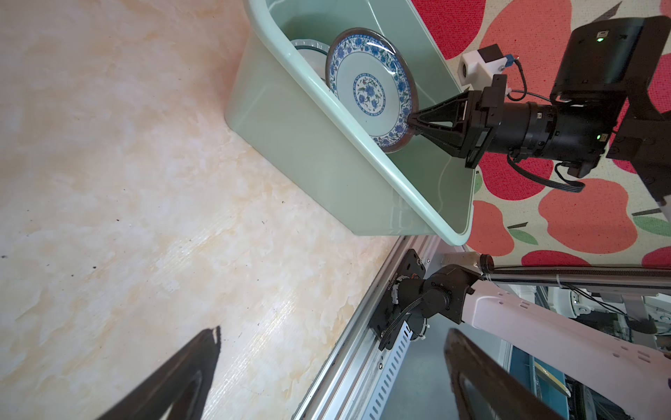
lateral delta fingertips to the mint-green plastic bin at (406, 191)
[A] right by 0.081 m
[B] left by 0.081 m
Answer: A
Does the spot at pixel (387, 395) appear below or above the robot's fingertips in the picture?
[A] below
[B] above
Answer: A
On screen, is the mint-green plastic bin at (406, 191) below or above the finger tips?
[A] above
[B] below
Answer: A
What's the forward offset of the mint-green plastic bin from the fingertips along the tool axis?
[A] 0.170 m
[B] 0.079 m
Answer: A
